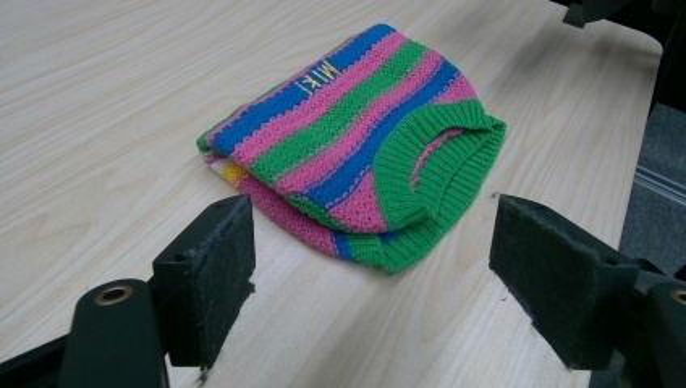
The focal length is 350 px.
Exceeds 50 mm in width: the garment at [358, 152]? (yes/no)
Yes.

